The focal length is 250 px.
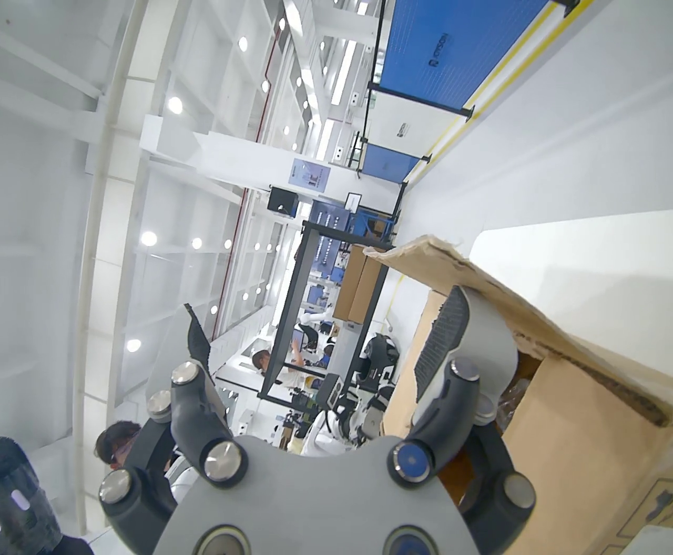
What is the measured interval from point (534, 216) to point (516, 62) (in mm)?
1457

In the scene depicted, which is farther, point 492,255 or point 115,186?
point 115,186

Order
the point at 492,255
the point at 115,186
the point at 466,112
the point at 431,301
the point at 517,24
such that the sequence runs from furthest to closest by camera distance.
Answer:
1. the point at 115,186
2. the point at 466,112
3. the point at 517,24
4. the point at 492,255
5. the point at 431,301

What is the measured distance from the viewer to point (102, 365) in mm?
3479

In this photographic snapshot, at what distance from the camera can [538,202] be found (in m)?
1.234

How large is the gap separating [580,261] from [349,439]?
1.573 ft

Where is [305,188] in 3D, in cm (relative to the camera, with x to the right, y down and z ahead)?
(-43.3, -148.7, 420.1)

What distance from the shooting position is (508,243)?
488 millimetres

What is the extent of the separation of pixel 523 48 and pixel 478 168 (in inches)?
35.30

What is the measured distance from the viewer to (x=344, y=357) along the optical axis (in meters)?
1.013

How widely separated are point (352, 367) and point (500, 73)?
262.6cm

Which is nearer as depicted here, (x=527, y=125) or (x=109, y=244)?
(x=527, y=125)

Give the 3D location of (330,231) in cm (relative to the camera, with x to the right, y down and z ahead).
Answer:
(-0.3, -16.5, 91.0)

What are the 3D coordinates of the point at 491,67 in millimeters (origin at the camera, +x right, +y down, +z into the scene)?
(1249, -1668, 1843)

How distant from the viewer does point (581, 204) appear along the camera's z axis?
0.984 metres

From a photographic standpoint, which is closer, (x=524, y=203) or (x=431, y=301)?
(x=431, y=301)

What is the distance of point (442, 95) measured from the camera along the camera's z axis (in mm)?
2317

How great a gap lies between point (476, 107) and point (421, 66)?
69.0cm

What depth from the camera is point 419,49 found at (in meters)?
1.910

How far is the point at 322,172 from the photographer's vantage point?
4.142 meters

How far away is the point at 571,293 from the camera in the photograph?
1.055 ft

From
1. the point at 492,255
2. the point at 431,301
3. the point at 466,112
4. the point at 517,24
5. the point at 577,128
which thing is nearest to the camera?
the point at 431,301

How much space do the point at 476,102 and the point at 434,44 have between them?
0.781 metres
